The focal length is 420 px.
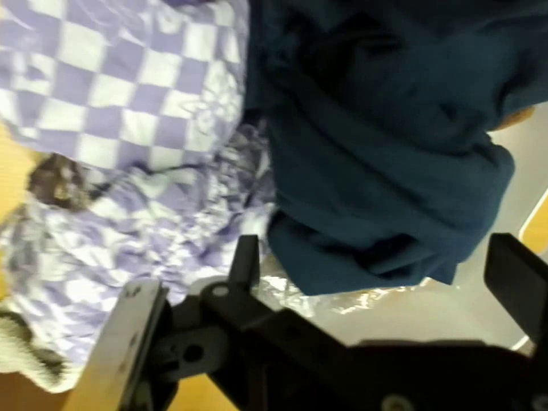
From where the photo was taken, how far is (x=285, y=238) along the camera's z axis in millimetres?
271

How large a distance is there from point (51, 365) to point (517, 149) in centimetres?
50.5

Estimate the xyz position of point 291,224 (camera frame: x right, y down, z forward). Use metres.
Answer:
(0.012, 0.012, 0.272)

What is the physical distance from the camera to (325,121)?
0.743ft

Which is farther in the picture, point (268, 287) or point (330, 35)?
point (268, 287)

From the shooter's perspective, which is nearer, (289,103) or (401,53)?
(401,53)

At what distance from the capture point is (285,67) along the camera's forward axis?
0.796 feet

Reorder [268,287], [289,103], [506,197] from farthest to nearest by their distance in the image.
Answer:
[506,197] → [268,287] → [289,103]

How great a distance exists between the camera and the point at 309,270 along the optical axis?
0.276 meters

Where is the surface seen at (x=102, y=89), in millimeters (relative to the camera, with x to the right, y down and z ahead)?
(-76, -52, 192)

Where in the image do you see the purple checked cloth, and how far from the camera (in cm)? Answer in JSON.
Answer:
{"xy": [124, 108], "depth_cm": 20.0}

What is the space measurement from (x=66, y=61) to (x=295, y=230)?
0.508ft

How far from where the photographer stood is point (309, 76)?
9.35 inches

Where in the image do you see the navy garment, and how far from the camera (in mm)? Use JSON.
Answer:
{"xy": [381, 172], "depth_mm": 227}

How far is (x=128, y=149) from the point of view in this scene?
0.214 m

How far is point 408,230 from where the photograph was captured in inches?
9.22

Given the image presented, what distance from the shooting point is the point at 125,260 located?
9.44 inches

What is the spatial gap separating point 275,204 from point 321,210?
0.110 ft

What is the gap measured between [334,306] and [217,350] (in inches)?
9.69
